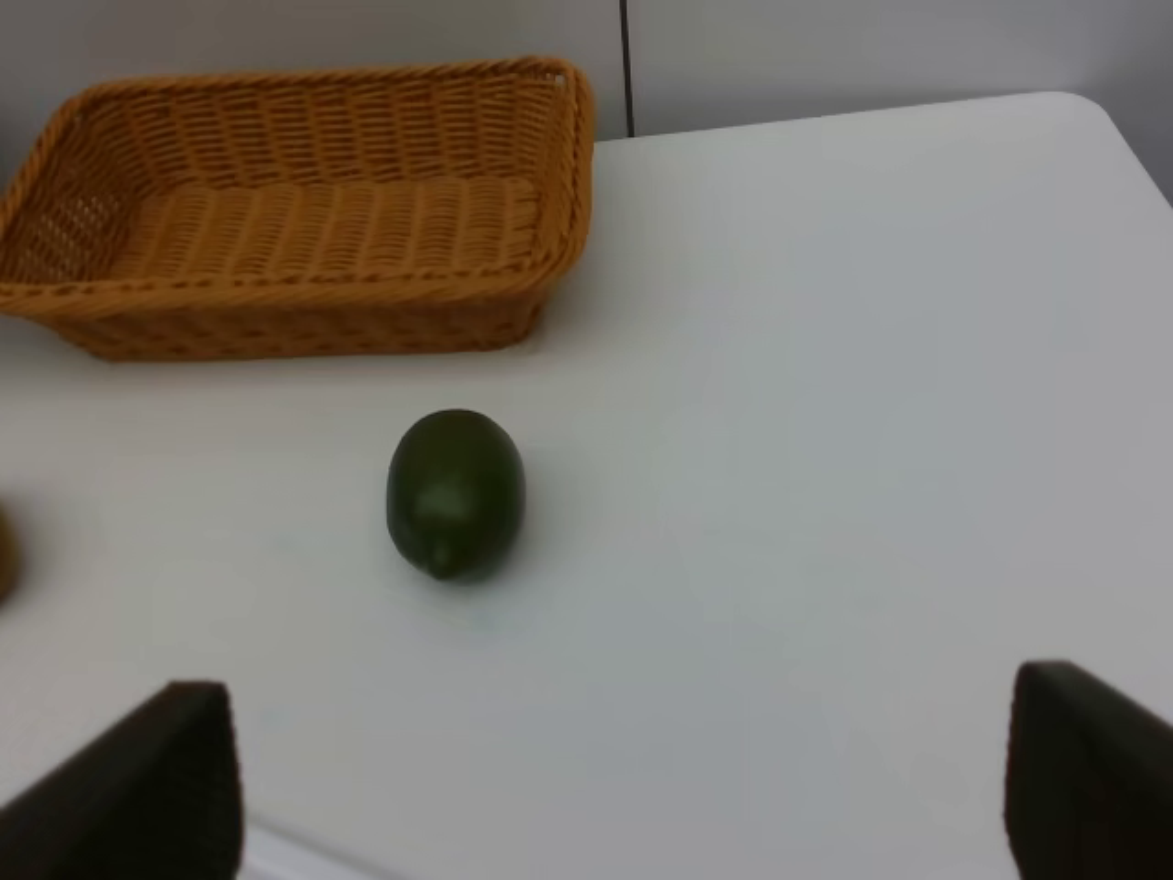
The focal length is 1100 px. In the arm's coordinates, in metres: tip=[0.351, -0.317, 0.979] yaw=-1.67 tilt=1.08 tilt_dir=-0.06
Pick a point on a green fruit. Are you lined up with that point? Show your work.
Green fruit: at (455, 492)
Spot straight below the gripper: below the image
Error right in the image ≈ -0.068 m
Error up in the image ≈ 0.199 m
Image right, in the arm's axes = (cos(yaw), sin(yaw)) = (cos(-1.67), sin(-1.67)) = (-0.099, -0.995)
Image up, in the arm's axes = (-sin(yaw), cos(yaw)) = (0.995, -0.099)
Move = error right · image right + error up · image up = -0.068 · (-0.099, -0.995) + 0.199 · (0.995, -0.099) = (0.205, 0.048) m
Target = tip + move = (0.351, -0.317) + (0.205, 0.048) = (0.556, -0.269) m
Distance to move = √(0.205² + 0.048²) = 0.211 m
Lined up (within 0.02 m)? 0.211 ≥ 0.02, so no
